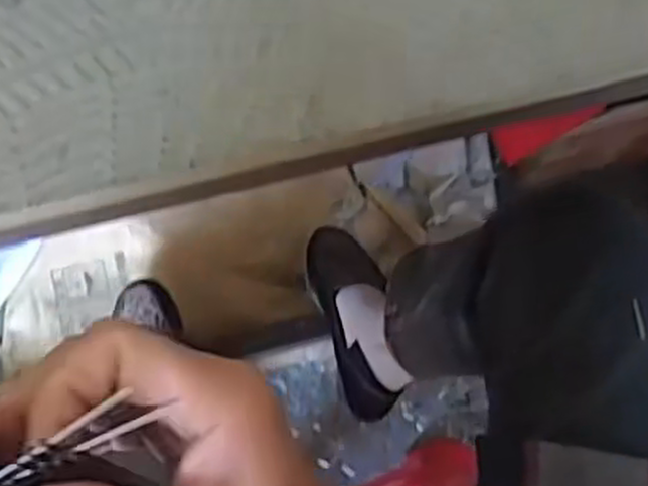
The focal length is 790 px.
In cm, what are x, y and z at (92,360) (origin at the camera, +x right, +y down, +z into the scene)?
(-6.2, 3.1, 21.5)

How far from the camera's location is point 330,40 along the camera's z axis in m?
0.34

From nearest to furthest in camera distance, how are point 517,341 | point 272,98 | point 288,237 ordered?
point 272,98, point 517,341, point 288,237

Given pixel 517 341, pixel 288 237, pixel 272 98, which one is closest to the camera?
pixel 272 98

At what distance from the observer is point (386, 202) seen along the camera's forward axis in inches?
44.89

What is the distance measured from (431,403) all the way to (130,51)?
0.83m

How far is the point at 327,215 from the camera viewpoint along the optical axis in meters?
1.11

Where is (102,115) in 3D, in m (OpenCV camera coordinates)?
(-0.091, -0.053, 0.324)

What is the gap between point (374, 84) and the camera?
33.4cm

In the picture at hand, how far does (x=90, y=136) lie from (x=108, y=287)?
71.1 centimetres

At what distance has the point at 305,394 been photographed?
107.5 cm

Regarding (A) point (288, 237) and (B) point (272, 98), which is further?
(A) point (288, 237)

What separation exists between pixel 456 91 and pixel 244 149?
9.3cm

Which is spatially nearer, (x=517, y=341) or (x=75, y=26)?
(x=75, y=26)

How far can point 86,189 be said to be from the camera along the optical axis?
1.030 ft

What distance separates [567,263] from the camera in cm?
51.2

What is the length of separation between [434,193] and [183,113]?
0.82 meters

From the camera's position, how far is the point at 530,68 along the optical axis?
0.33 meters

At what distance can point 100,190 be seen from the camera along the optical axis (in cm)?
31.4

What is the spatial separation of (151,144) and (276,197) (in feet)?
2.56

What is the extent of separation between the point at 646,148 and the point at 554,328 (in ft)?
2.46

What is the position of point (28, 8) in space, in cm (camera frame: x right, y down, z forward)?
(-12.9, -10.3, 33.9)
